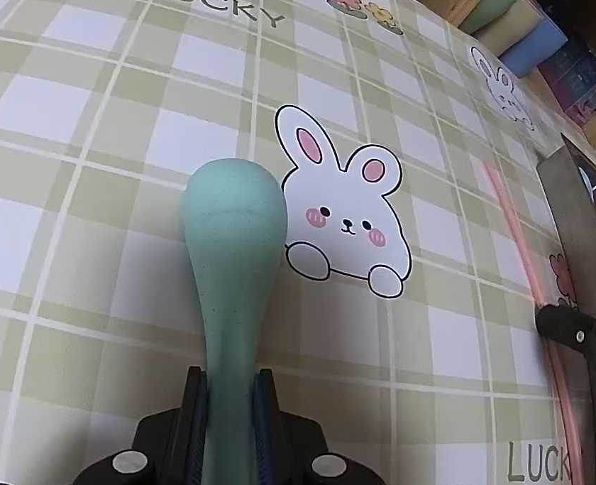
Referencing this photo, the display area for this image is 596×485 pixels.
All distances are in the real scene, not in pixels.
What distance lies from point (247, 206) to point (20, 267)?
3.02 inches

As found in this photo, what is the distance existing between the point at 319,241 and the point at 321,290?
22 millimetres

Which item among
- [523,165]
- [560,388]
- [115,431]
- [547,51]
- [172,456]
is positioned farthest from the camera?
[547,51]

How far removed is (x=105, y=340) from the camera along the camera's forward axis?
0.391 feet

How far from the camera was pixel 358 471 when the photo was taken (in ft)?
0.236

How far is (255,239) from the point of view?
13.7cm

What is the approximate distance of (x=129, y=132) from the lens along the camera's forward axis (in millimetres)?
159

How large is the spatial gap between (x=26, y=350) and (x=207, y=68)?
6.06 inches

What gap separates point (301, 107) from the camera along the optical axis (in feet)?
0.710

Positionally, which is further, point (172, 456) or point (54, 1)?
point (54, 1)

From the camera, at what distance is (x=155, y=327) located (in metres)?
0.129

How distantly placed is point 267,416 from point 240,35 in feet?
0.679

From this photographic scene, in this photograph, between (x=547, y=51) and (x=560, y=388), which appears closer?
(x=560, y=388)

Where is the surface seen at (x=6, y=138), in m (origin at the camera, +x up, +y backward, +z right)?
(0.041, -0.132, -0.105)

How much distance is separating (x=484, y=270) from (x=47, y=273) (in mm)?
212

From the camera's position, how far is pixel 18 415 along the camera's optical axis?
96 mm

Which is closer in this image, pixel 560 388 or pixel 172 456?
pixel 172 456

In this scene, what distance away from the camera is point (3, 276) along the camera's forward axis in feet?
0.366

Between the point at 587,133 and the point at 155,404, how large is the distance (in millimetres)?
815

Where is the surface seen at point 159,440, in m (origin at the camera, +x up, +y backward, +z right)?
(-0.040, -0.079, -0.027)

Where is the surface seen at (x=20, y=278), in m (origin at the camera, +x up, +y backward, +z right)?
(-0.010, -0.114, -0.084)

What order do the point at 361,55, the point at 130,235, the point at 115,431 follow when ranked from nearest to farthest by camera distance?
the point at 115,431, the point at 130,235, the point at 361,55

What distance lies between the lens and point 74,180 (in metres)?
0.138
